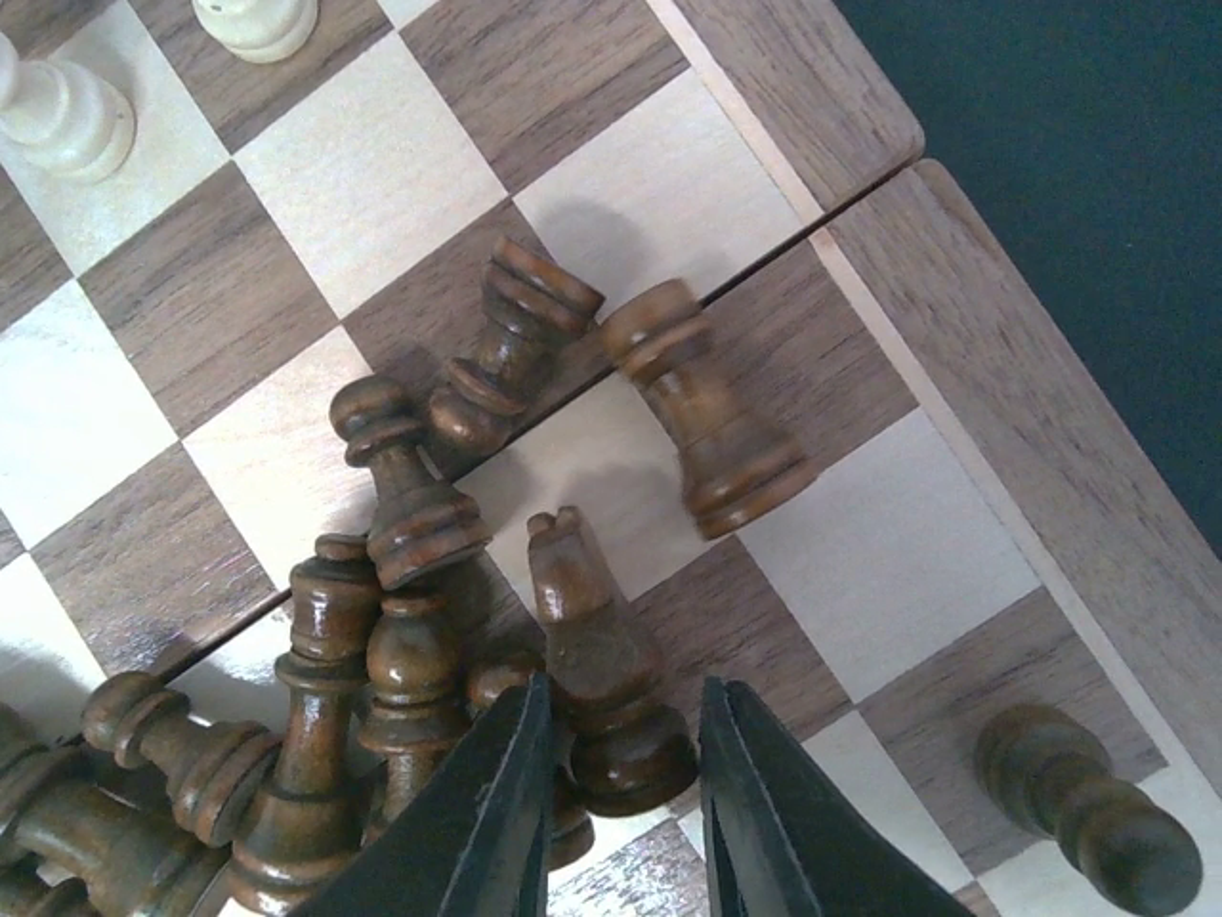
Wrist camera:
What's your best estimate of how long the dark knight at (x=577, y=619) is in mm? 40
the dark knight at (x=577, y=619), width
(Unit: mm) 13
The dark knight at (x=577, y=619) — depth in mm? 93
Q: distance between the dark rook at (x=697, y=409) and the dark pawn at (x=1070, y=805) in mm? 62
